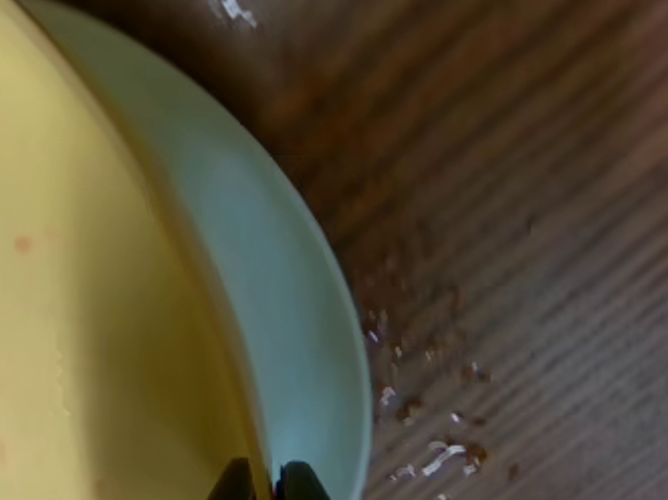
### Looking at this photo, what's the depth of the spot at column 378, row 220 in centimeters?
14.7 cm

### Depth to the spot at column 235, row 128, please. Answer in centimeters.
13.7 cm

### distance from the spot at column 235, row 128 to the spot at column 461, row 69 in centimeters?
4.8 cm

